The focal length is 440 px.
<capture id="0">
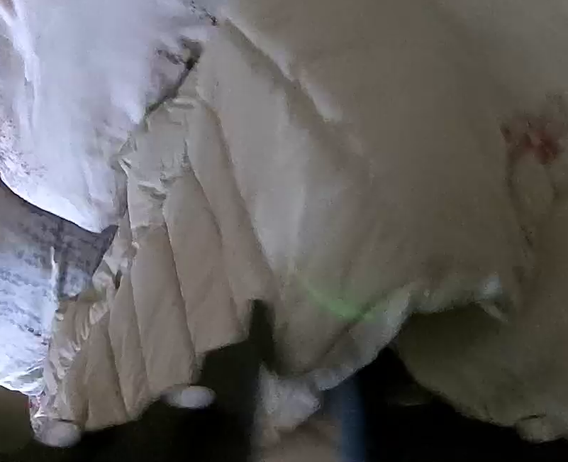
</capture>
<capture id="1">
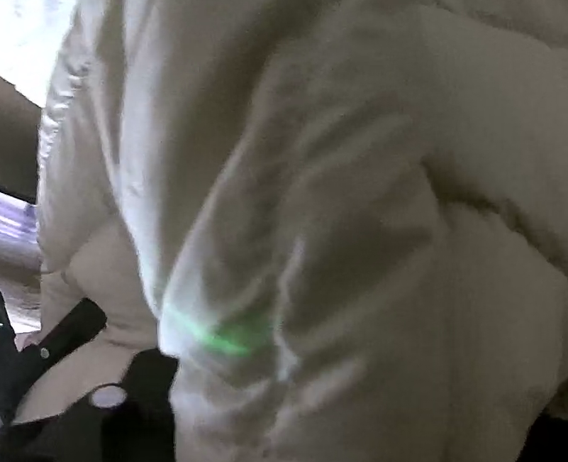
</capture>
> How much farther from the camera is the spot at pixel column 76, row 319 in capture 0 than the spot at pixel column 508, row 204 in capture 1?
13.1 in
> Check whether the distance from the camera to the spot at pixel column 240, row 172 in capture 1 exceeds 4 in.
no
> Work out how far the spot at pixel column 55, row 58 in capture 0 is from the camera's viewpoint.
~11.0 in
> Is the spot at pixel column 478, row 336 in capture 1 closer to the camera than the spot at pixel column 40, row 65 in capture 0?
yes
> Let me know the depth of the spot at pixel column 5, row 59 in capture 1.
~15.5 in
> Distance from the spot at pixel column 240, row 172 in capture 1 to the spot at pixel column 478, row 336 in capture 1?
~1.7 in
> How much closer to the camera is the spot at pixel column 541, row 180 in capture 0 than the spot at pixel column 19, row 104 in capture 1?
23.2 in
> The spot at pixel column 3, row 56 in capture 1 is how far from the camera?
~15.4 in
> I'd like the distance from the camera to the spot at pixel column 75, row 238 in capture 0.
~17.3 in
